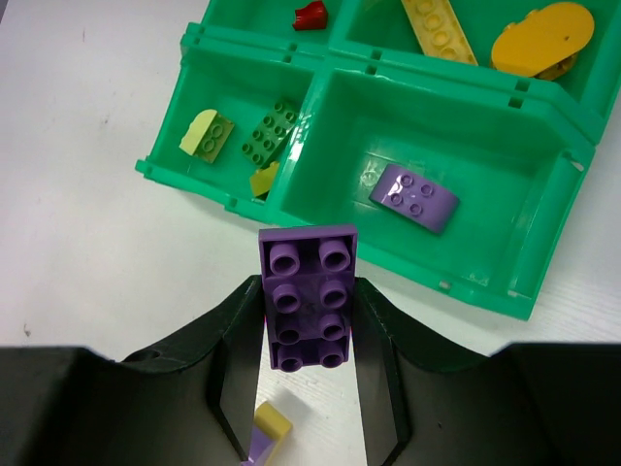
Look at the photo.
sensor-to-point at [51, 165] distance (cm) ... 48
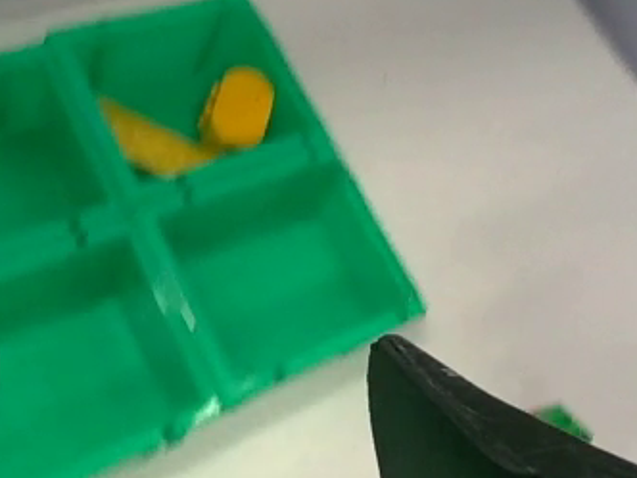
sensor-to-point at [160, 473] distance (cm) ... 43
